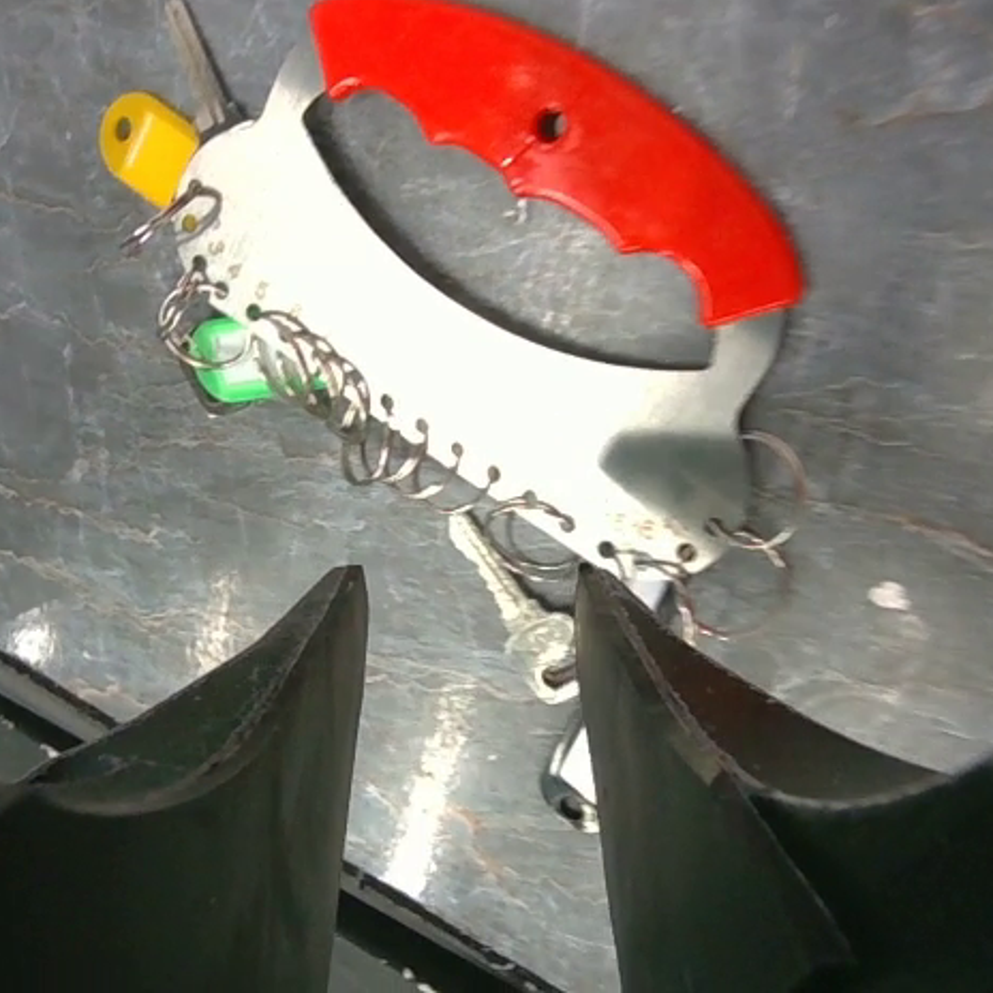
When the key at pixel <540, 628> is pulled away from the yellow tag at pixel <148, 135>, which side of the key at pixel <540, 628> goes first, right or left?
right

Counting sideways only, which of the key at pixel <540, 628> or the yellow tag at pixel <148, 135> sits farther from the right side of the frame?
the yellow tag

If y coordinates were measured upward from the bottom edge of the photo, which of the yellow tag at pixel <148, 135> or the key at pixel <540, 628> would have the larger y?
the yellow tag

